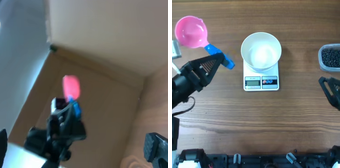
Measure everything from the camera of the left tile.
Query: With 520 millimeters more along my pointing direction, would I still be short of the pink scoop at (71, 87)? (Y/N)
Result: N
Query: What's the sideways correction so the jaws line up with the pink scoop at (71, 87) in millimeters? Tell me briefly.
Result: Something like 19 millimeters to the left.
